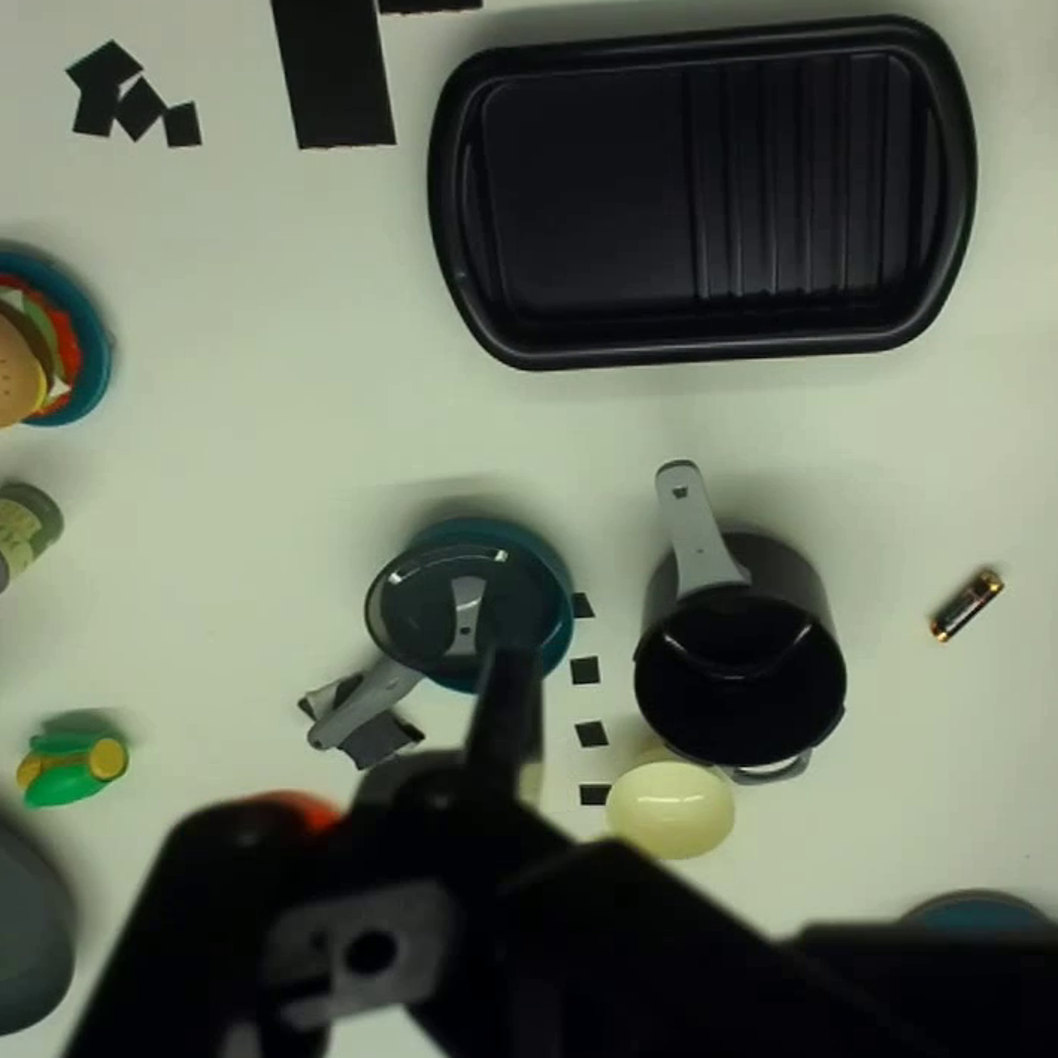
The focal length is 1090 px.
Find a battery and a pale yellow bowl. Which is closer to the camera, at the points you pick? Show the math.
Battery: pixel (967, 606), depth ≈ 64.1 cm
Pale yellow bowl: pixel (670, 808), depth ≈ 71.4 cm
Comparison: 64.1 < 71.4
Closer: battery
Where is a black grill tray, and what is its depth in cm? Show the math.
Position in the image: (703, 194)
Edges: (430, 222), (977, 175)
Size in pixels = √((977 − 430)² + (222 − 175)²) = 549 px
Actual size ≈ 26.0 cm
Distance from the camera = focal length × actual size / size in pixels = 1090 × 26.0 / 549 = 51.6 cm
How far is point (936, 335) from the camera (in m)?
0.571
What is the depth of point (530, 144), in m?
0.533
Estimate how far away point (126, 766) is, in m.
0.753
